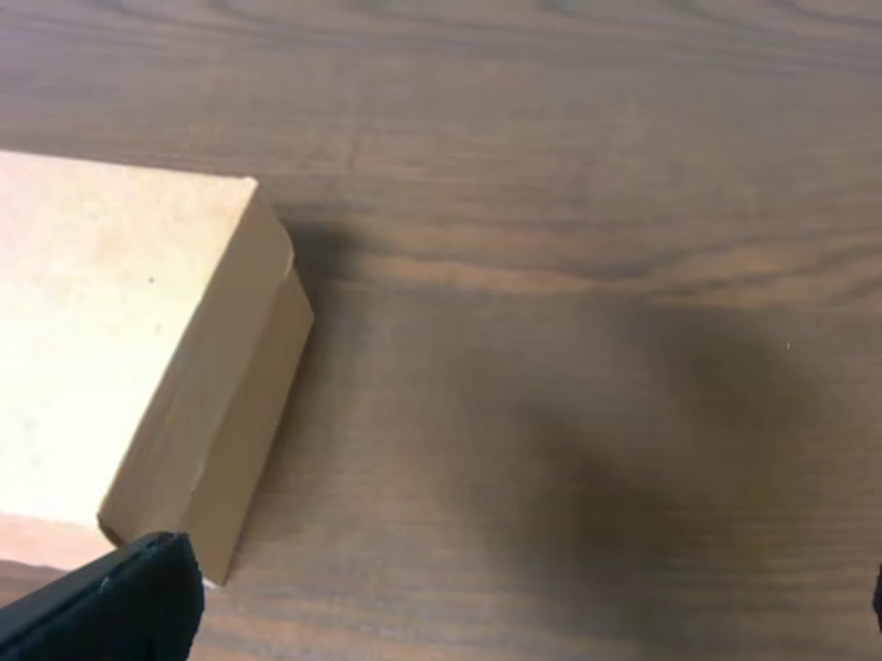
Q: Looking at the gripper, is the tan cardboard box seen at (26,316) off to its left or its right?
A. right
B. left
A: B
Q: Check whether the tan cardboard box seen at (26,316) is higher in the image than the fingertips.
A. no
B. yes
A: B
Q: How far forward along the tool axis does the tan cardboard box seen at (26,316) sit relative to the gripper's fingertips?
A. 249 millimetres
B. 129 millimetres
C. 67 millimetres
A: B
